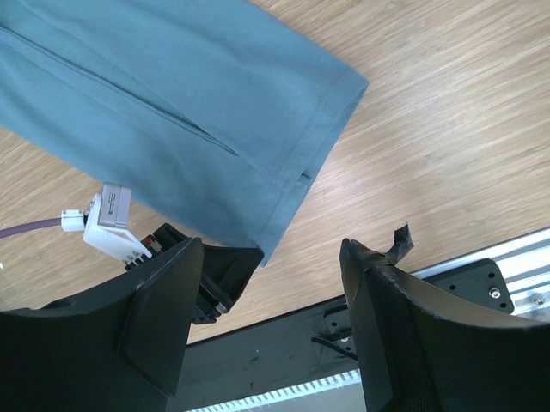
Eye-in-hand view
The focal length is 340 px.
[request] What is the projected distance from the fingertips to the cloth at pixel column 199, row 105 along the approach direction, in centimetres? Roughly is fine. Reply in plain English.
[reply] The forward offset of the cloth at pixel column 199, row 105 from the gripper's fingertips along the approach axis is 22 cm.
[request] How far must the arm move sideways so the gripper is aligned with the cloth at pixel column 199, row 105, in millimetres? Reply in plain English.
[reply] The horizontal offset in the image from the tool tip to the cloth at pixel column 199, row 105 is 78 mm to the left.
